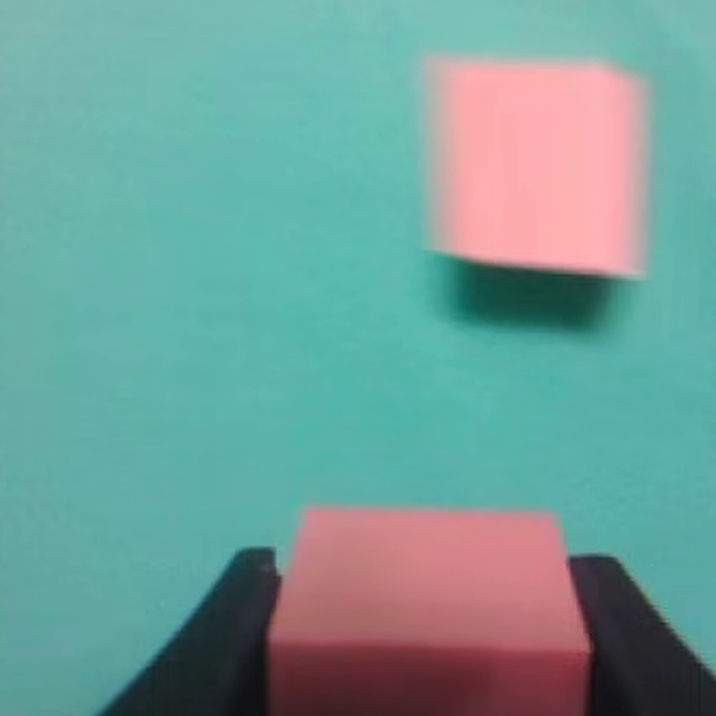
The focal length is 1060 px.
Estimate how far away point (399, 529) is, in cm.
12.0
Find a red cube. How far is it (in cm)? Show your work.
Pixel: (425, 671)
Endpoints: (268, 693), (586, 693)
Size in pixels = 586 - 268 = 318 px
Real size ≈ 2.9 cm
Depth = focal length · real size / size in pixels = 1060 · 2.9 / 318 = 9.7 cm
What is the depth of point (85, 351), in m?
0.224
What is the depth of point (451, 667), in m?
0.098
